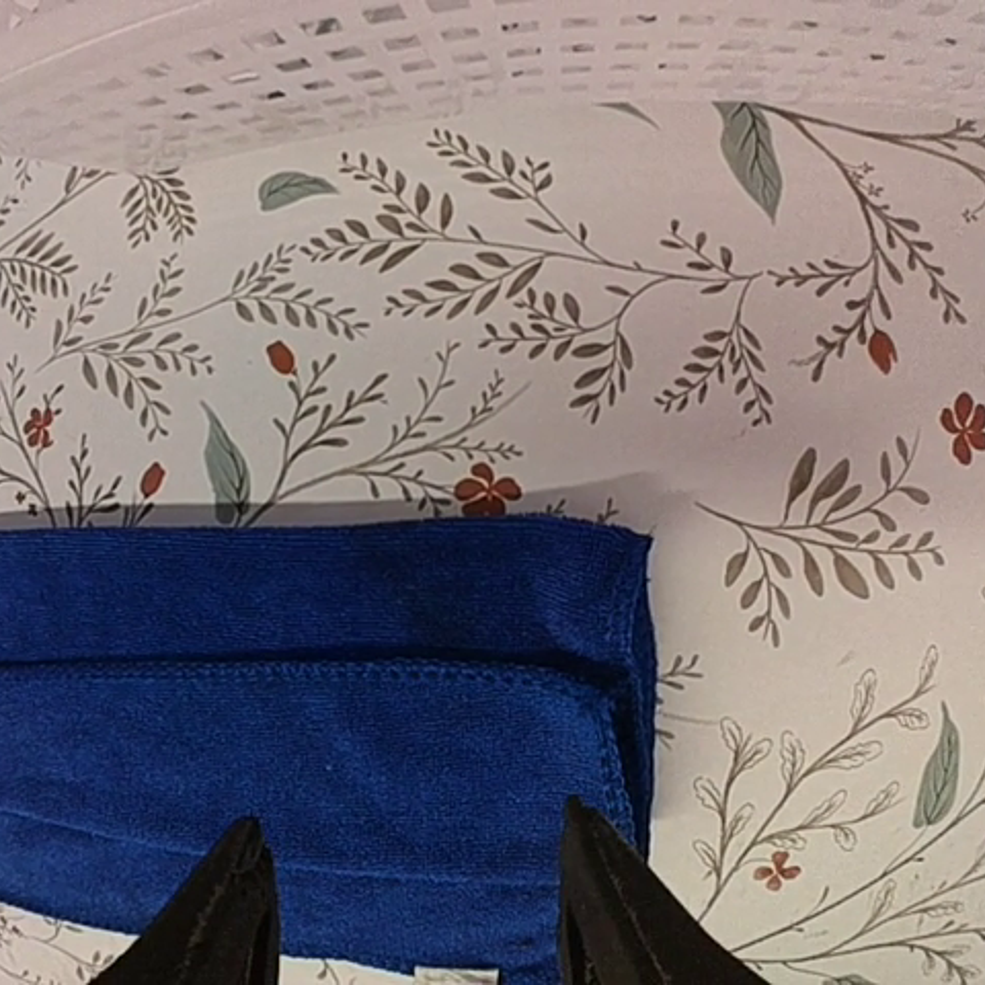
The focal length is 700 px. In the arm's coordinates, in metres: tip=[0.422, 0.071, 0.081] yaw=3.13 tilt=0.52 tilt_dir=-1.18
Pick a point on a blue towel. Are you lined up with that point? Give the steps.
Blue towel: at (37, 717)
Spot straight below the gripper: (478, 718)
Offset right in the picture ≈ -0.135 m
Offset up in the picture ≈ -0.013 m
Picture right, in the arm's axes = (cos(yaw), sin(yaw)) = (cos(3.13), sin(3.13)) = (-1.000, 0.012)
Picture up, in the arm's axes = (-sin(yaw), cos(yaw)) = (-0.012, -1.000)
Move = offset right × picture right + offset up × picture up = -0.135 × (-1.000, 0.012) + (-0.013) × (-0.012, -1.000) = (0.135, 0.011) m
Target = tip + move = (0.422, 0.071) + (0.135, 0.011) = (0.557, 0.082) m
Length of the move = √(0.135² + 0.011²) = 0.135 m
Lined up (within 0.02 m)? 0.135 ≥ 0.02, so no
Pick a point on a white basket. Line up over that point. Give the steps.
White basket: at (105, 83)
Spot straight below the gripper: (478, 718)
Offset right in the picture ≈ -0.054 m
Offset up in the picture ≈ 0.128 m
Picture right, in the arm's axes = (cos(yaw), sin(yaw)) = (cos(3.13), sin(3.13)) = (-1.000, 0.012)
Picture up, in the arm's axes = (-sin(yaw), cos(yaw)) = (-0.012, -1.000)
Move = offset right × picture right + offset up × picture up = -0.054 × (-1.000, 0.012) + 0.128 × (-0.012, -1.000) = (0.052, -0.129) m
Target = tip + move = (0.422, 0.071) + (0.052, -0.129) = (0.474, -0.058) m
Length of the move = √(0.052² + (-0.129)²) = 0.139 m
Lined up before the move (within 0.02 m)? 0.139 ≥ 0.02, so no
